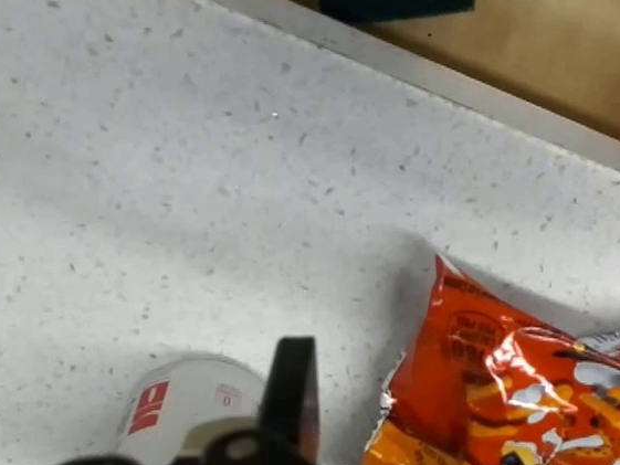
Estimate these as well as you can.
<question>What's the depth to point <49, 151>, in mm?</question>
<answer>257 mm</answer>
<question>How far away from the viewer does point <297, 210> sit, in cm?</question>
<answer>26.1 cm</answer>
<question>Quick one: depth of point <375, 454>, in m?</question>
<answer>0.269 m</answer>
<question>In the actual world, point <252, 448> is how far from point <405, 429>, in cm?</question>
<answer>17.0 cm</answer>
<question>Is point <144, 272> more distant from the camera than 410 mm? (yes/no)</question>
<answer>no</answer>
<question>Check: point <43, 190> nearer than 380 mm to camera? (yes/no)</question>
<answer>yes</answer>
